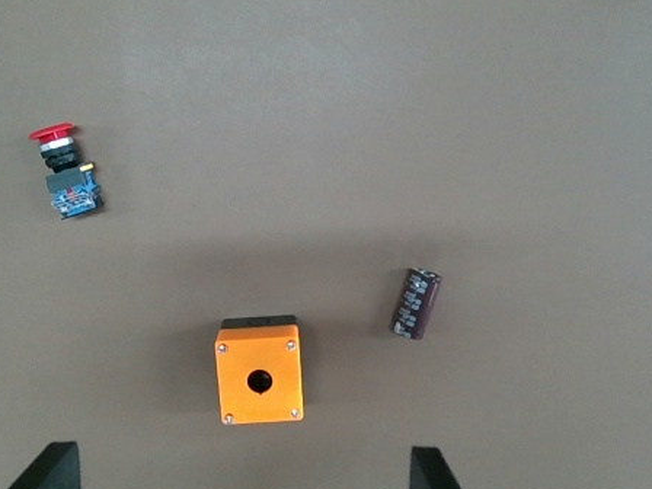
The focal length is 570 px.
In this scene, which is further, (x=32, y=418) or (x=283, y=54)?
(x=32, y=418)

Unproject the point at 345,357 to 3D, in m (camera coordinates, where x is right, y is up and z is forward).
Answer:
(0.019, -0.111, 0.553)

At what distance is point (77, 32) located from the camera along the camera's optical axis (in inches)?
18.65

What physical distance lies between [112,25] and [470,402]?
48.9cm

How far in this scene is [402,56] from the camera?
19.76 inches

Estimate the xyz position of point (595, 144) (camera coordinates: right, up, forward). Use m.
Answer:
(0.247, 0.091, 0.533)

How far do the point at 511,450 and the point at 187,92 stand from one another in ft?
1.567

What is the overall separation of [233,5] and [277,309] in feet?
0.903

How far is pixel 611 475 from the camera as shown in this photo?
604 mm

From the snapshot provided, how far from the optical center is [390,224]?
531 millimetres

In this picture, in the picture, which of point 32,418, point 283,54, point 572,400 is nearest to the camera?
point 283,54

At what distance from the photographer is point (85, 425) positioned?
54.4cm

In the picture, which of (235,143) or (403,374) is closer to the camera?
(235,143)

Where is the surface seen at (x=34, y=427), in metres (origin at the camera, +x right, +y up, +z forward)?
(-0.292, -0.183, 0.540)

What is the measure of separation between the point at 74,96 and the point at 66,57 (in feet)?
0.110

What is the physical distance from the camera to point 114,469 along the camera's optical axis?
556 mm

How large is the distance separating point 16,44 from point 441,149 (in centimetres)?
38.5

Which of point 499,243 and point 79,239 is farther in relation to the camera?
point 499,243

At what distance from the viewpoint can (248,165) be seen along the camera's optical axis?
0.508 meters

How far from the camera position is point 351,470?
578 millimetres

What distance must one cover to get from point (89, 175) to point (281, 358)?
0.767ft

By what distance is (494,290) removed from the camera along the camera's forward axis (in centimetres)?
55.2

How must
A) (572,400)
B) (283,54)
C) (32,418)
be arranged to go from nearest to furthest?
(283,54) < (32,418) < (572,400)
